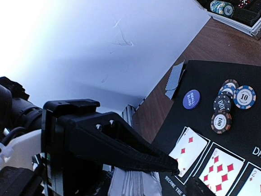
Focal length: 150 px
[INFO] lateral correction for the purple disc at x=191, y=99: Right
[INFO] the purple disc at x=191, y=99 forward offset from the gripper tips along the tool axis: 24 centimetres
